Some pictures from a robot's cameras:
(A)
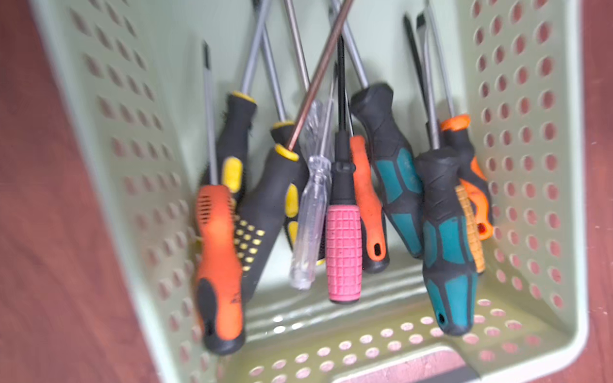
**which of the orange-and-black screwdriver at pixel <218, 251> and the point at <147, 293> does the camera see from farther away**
The orange-and-black screwdriver at pixel <218, 251>

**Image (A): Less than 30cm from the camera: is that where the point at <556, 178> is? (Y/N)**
Y

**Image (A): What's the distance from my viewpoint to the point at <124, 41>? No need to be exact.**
19cm

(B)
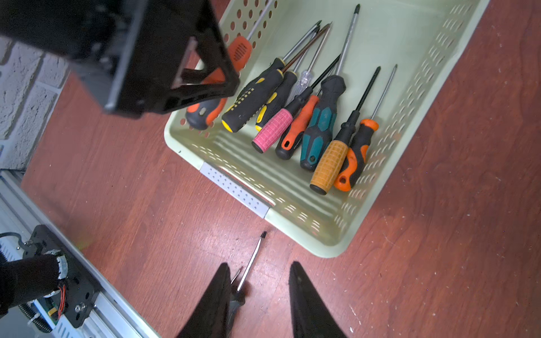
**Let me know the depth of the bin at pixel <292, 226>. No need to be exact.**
16cm

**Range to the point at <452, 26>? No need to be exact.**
17cm

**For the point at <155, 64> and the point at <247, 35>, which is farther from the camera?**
The point at <247, 35>

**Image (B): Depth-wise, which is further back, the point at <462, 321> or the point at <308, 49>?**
The point at <308, 49>

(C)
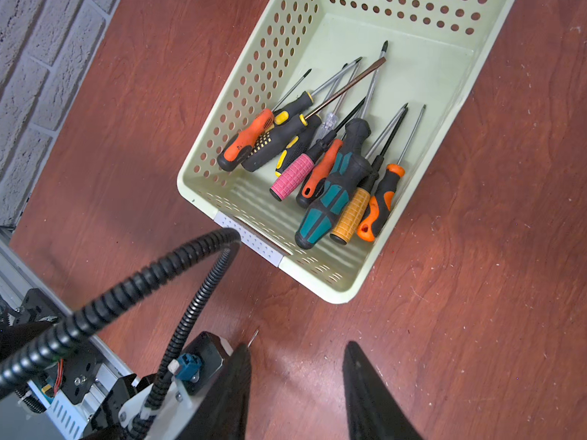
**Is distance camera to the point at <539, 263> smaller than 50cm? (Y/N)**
Y

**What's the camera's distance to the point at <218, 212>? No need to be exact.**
24cm

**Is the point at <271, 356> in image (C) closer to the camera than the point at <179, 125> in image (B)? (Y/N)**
N

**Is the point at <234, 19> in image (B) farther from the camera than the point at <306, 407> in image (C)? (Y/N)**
N

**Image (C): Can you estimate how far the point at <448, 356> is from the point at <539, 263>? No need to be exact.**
11cm

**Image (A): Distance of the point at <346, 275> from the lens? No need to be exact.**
19cm

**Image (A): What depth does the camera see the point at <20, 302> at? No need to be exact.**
23cm

